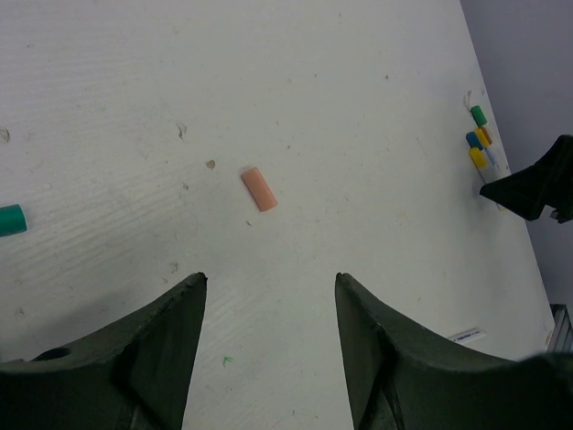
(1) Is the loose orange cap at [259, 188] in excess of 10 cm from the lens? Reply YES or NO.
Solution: YES.
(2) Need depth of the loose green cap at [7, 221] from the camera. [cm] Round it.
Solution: 16 cm.
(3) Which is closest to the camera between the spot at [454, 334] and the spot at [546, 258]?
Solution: The spot at [454, 334].
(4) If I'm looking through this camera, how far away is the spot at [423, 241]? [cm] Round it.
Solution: 39 cm.
